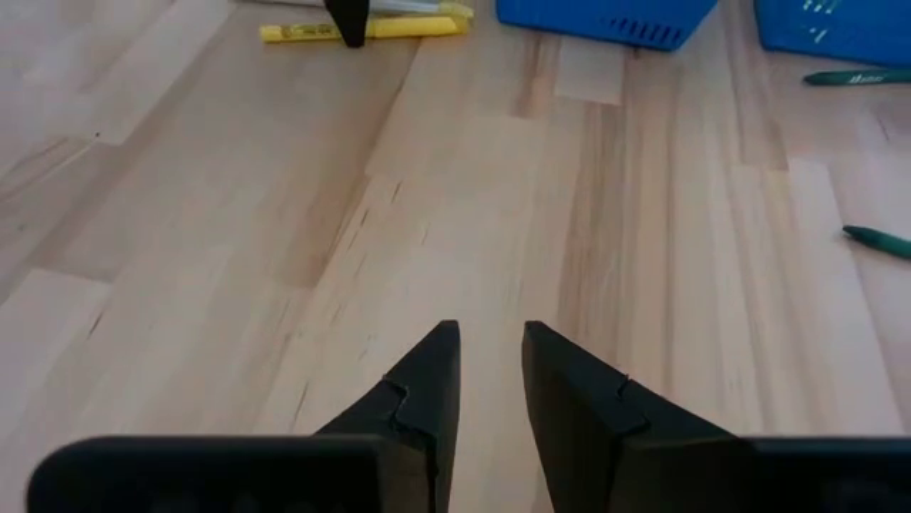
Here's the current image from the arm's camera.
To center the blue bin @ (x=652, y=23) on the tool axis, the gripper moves 11.7 cm to the right and 9.3 cm up.
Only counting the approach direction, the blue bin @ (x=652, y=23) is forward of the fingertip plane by 23.0 cm.
